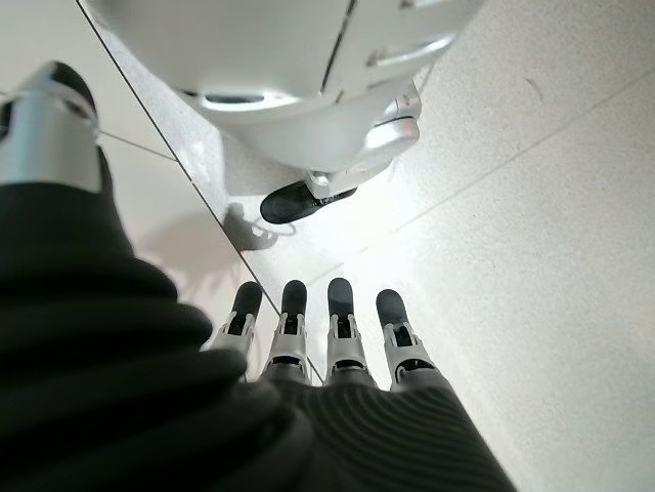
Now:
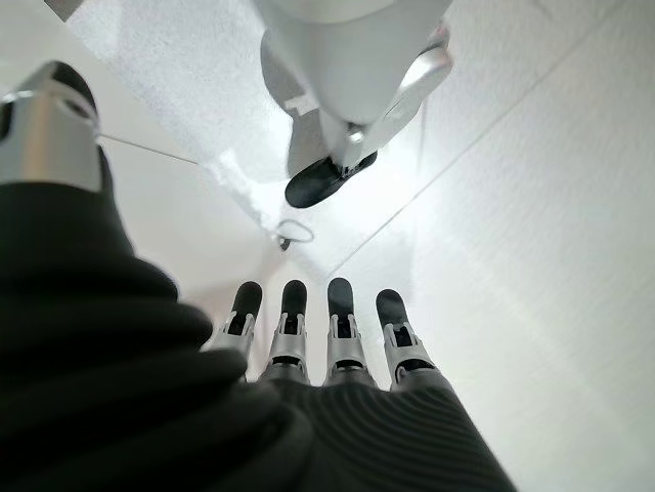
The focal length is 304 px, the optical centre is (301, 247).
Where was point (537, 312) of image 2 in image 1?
[479, 365]
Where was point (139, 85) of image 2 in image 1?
[134, 67]
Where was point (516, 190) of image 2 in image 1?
[480, 246]
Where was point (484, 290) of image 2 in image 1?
[434, 335]
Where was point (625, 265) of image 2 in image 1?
[567, 336]
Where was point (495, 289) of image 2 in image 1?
[445, 336]
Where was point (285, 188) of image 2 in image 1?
[260, 202]
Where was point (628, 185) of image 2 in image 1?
[582, 261]
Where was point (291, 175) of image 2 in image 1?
[267, 192]
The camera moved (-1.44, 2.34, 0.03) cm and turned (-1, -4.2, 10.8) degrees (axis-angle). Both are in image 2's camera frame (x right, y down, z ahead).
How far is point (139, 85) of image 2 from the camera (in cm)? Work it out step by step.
In image 1: (134, 67)
Lens distortion: small
Without the rotation = (134, 67) rotated by (1, 4.2, -10.8) degrees = (131, 99)
Shift in y = 99 - 85 = 14 px
Pixels from centre = 99 - 247 = -148 px
Depth = (focal length × move down - pixels from centre × move ahead) / shift = (304 × 2.34 - (-148) × 0.03) / 14 = (711.36 - (-4.44)) / 14 = 715.8 / 14 = 51.1 cm
